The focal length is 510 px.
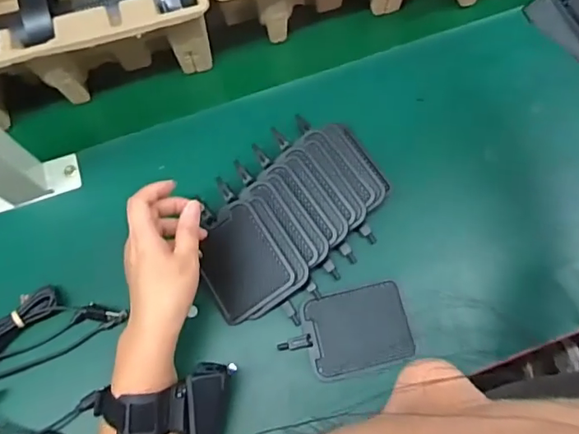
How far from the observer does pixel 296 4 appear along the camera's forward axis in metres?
0.600

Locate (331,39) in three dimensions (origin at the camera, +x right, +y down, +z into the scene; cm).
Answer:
(5.1, -21.5, 62.4)

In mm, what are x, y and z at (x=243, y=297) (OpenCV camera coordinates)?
(-43, 76, 486)

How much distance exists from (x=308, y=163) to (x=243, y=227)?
0.091 m

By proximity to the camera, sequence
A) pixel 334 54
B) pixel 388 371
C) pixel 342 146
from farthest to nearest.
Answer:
1. pixel 334 54
2. pixel 342 146
3. pixel 388 371

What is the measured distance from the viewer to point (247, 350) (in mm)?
476

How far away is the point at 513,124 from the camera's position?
1.805ft

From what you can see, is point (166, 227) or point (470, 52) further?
point (470, 52)

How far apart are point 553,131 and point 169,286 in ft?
1.370

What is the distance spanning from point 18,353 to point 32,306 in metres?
0.044

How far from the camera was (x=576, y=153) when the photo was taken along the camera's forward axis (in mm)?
521

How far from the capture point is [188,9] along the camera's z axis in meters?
0.484

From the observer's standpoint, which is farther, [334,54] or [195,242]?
[334,54]

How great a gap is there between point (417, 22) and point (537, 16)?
0.197m

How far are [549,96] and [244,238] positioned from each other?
35.0 cm

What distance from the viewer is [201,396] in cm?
41.4

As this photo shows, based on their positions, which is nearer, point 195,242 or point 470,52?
point 195,242

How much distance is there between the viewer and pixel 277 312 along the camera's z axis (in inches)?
19.05

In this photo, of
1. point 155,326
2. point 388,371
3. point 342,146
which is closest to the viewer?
point 155,326

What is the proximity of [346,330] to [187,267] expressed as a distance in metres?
0.161

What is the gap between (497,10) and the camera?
575 millimetres

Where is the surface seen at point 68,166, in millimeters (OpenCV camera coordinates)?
(-227, -52, 542)

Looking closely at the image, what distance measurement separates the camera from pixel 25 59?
476 mm
